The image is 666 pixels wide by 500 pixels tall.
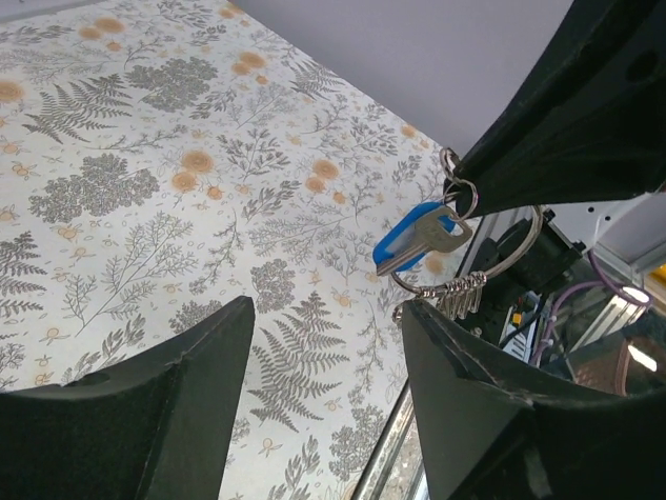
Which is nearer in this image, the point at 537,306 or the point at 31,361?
the point at 31,361

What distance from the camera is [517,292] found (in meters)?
0.515

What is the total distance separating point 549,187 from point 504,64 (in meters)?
0.607

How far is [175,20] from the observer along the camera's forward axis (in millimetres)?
699

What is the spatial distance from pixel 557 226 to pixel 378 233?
22.2cm

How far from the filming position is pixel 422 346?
0.400 feet

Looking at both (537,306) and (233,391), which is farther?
(537,306)

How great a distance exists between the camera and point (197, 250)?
45.8 cm

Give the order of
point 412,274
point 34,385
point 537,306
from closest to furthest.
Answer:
point 34,385 < point 412,274 < point 537,306

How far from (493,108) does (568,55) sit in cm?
63.9

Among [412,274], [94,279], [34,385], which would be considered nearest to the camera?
[34,385]

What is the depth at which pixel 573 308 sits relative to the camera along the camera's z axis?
0.630m

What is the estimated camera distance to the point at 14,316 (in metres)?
0.357

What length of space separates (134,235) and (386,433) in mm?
339

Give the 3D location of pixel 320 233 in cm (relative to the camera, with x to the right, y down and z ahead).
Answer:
(-1.6, -2.2, 53.5)

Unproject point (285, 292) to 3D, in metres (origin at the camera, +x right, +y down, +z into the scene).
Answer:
(-0.054, 0.048, 0.466)

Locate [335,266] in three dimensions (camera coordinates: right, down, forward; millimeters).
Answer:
(3, 21, 512)

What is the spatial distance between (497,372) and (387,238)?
12.0 cm

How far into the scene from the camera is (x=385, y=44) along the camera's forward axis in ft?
2.465

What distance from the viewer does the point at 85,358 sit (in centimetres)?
35.7

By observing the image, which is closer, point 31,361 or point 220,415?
point 220,415

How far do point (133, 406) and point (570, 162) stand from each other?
6.91 inches

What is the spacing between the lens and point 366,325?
477mm
